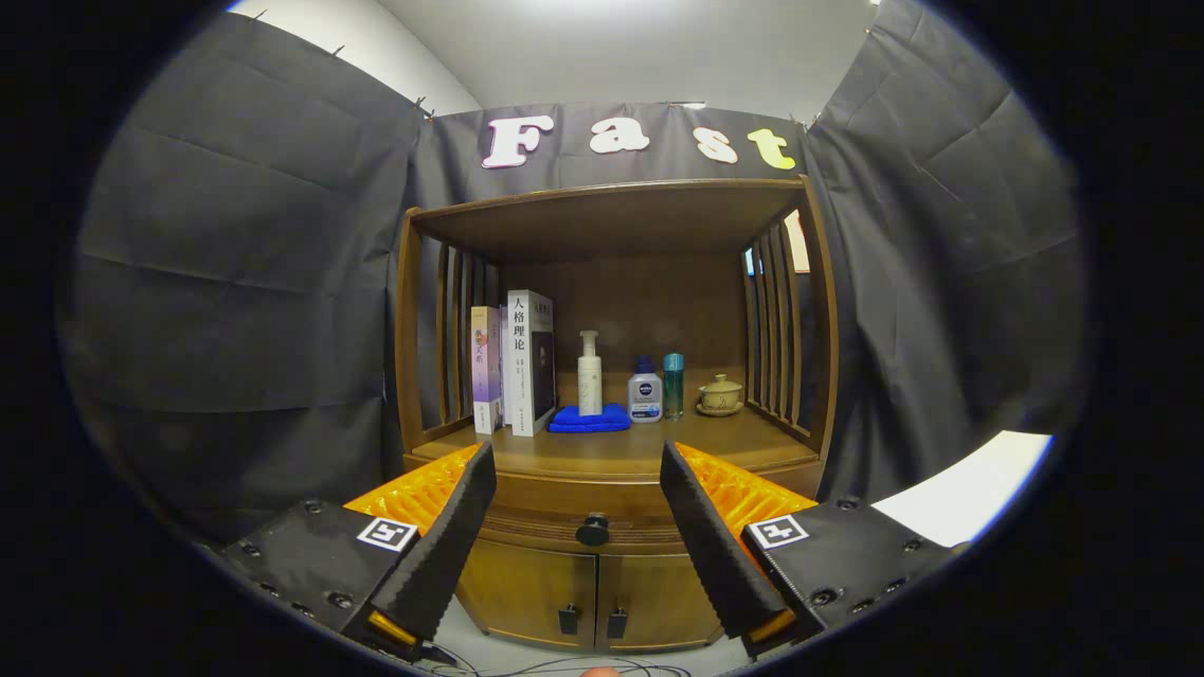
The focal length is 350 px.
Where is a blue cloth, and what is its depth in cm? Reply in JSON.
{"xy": [614, 421], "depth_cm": 53.9}
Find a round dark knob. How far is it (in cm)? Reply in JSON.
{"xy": [591, 535], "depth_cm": 30.1}
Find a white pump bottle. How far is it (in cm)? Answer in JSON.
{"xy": [587, 366], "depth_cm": 60.7}
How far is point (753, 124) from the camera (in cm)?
133.0
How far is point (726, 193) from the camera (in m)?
0.390
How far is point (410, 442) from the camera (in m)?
0.409
